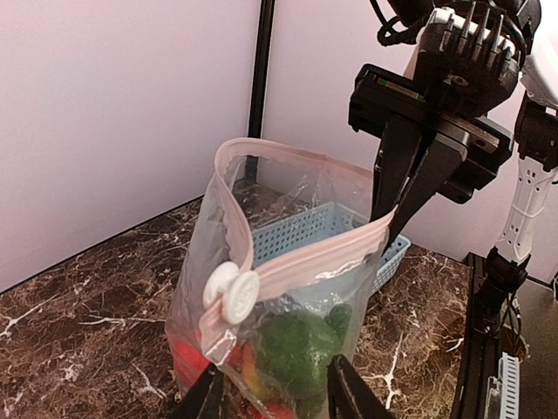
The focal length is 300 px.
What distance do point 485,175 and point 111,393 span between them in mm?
450

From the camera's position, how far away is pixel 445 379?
0.356m

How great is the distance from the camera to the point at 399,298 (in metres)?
0.521

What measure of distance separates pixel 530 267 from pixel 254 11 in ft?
3.434

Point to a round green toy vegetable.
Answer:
[292, 345]

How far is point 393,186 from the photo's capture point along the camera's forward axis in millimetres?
145

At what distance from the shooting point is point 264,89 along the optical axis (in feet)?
2.886

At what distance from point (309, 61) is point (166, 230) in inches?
23.41

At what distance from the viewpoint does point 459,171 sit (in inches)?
6.43

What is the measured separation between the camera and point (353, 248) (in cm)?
12.3

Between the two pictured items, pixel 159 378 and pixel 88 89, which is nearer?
pixel 159 378

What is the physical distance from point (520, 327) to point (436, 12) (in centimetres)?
63.7

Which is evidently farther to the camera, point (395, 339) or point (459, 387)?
point (395, 339)

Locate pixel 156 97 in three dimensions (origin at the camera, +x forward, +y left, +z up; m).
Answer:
(0.608, 0.260, 0.256)

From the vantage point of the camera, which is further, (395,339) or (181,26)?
(181,26)

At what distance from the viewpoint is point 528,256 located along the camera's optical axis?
401 mm

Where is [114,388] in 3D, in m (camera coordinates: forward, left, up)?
(0.307, 0.206, -0.231)

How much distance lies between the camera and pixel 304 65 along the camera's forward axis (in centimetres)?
78.7

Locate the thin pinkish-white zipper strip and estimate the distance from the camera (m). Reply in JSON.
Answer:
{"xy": [323, 253], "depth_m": 0.113}
